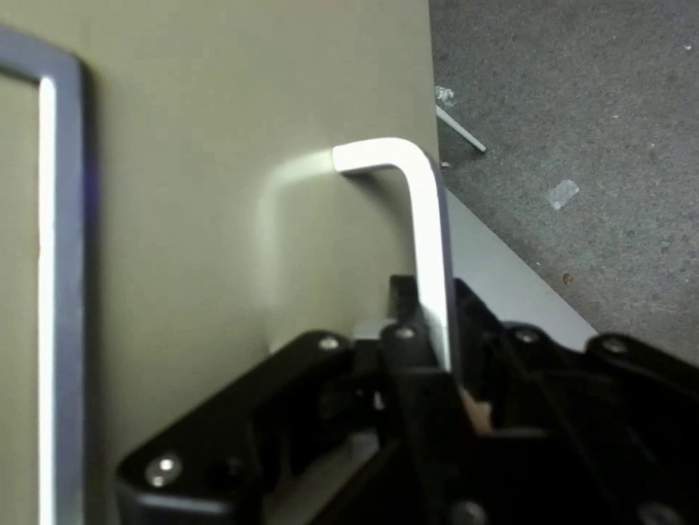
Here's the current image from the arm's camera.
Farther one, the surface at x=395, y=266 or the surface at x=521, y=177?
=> Probably the surface at x=521, y=177.
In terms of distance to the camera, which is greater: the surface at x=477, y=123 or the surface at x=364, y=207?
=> Looks like the surface at x=477, y=123.
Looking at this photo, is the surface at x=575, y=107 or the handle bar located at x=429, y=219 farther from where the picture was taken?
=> I'd go with the surface at x=575, y=107.
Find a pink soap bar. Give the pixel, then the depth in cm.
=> I'd need a view that shows the pink soap bar, and this one doesn't.
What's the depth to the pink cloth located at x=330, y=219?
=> This photo doesn't show any pink cloth.
